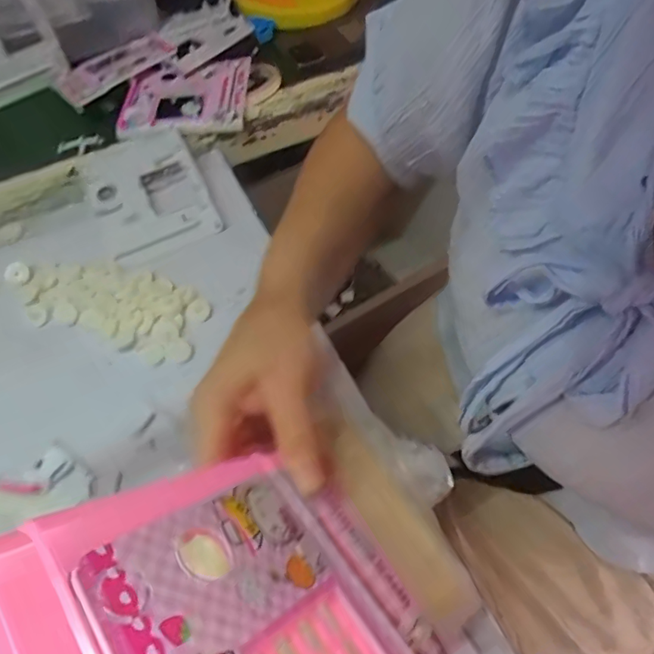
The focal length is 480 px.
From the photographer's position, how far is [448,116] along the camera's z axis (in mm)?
288

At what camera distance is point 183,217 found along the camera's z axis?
1.572ft

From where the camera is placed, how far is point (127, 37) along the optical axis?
25.41 inches

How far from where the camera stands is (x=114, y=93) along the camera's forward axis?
578mm

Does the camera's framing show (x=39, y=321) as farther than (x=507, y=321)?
Yes

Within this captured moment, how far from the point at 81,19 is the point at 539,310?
63.9 cm

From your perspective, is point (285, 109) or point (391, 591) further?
point (285, 109)

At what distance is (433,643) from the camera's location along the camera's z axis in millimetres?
216

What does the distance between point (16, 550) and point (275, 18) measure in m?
0.705

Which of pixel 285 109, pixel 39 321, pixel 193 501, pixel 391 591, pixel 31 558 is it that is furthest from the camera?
pixel 285 109

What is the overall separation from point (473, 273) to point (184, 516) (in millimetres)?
220

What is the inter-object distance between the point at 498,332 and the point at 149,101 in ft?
1.596

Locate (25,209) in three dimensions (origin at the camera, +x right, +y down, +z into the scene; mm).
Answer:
(-316, -124, 503)

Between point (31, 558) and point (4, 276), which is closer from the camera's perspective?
point (31, 558)

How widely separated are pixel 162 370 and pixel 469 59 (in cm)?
31.9

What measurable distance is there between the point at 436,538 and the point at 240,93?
1.643 feet

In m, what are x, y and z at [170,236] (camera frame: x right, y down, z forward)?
(-0.158, -0.091, 0.482)

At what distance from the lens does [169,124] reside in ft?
1.734

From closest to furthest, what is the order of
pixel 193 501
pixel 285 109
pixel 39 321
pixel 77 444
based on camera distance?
pixel 193 501, pixel 77 444, pixel 39 321, pixel 285 109

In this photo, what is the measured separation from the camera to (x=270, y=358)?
265mm

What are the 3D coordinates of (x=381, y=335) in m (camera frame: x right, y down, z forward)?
(0.084, 0.012, 0.736)

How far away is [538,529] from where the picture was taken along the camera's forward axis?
0.389 metres

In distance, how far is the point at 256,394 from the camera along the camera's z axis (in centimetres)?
25.9
